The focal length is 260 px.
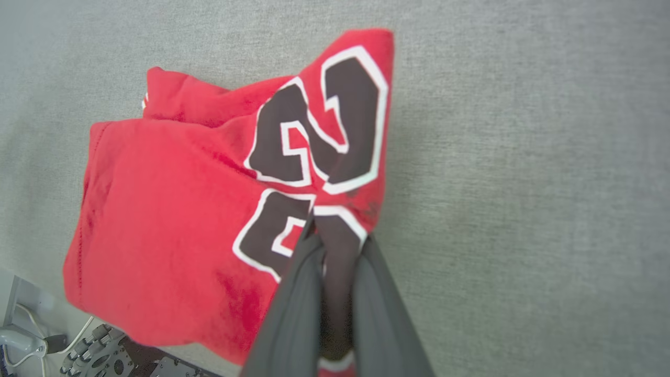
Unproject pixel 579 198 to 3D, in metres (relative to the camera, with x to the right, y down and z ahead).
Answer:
(0.117, 0.006, 0.117)

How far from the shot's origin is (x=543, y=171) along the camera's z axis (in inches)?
4.82

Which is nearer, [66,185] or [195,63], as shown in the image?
[195,63]

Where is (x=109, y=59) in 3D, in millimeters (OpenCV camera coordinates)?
(-214, -121, 233)

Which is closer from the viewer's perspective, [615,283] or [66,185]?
[615,283]

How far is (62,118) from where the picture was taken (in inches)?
9.54

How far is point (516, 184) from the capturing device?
0.409 ft

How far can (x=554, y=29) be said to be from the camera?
13.0 centimetres

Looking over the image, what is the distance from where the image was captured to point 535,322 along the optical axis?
117mm

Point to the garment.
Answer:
(167,209)

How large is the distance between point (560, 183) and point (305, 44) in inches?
6.54

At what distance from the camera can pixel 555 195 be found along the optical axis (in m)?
0.120

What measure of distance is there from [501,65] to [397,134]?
0.066 m

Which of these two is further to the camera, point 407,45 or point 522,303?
point 407,45

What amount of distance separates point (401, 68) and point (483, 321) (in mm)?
142

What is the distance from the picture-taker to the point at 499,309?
0.122 meters

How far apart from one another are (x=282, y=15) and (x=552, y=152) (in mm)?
188

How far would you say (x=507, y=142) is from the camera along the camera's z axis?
128mm
